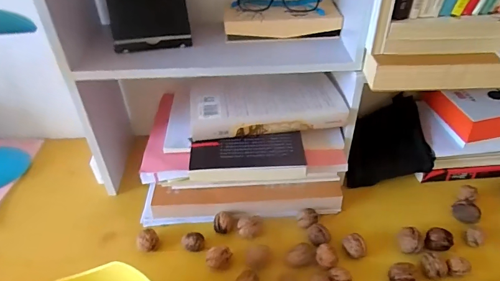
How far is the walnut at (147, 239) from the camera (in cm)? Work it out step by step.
Endpoints: (147, 227), (147, 252)
Real size ~ 3.3 cm
Size in pixels = 252 - 227 = 25 px
Focal length ~ 380 px
Distance = focal length * real size / size in pixels = 380 * 3.3 / 25 = 50.2 cm
